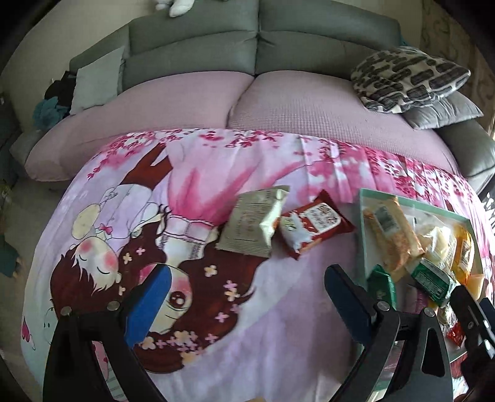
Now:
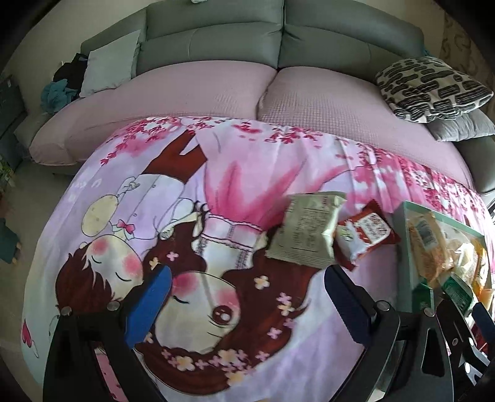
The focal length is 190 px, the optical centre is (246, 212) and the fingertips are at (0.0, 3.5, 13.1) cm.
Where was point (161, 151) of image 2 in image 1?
[136, 164]
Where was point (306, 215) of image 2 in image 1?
[248, 209]
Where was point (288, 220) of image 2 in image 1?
[233, 215]
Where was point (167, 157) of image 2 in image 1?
[140, 169]
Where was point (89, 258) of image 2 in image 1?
[77, 257]
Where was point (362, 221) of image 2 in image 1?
[308, 211]
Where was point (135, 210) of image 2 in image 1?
[113, 215]
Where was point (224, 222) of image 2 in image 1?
[182, 221]
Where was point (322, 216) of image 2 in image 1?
[263, 209]
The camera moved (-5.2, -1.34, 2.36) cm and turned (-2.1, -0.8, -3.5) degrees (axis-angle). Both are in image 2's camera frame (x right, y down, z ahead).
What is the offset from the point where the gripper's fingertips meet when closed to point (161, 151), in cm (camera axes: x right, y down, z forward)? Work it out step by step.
In image 1: (136, 164)
Lens distortion: too large to triangulate
Depth: about 25.9 cm
Right of the camera: about -13.0 cm
Down from the camera: about -9.3 cm
Offset = (right, down, depth) - fingertips = (-13.0, -9.3, 25.9) - (0.0, 3.5, 13.1) = (-13.0, -12.8, 12.8) cm
Between the fingers? no
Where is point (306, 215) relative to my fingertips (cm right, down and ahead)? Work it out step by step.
In image 1: (248, 209)
Lens distortion: small
Corrected for the turn = (248, 209) rotated by (2.1, 0.8, 3.5) degrees = (251, 202)
Shift in x = 251 - 306 = -55 px
Pixels from centre = 251 - 246 = 5 px
Depth = (focal length * move right - pixels from centre * move ahead) / shift = (190 * (-5.2) - 5 * 2.36) / (-55) = (-988 - 11.8) / (-55) = -999.8 / (-55) = 18.2 cm
Right of the camera: about 5.9 cm
Down from the camera: about 0.3 cm
Offset = (right, down, depth) - fingertips = (5.9, 0.3, 18.2) - (0.0, 3.5, 13.1) = (5.9, -3.2, 5.1) cm
Between the fingers? no
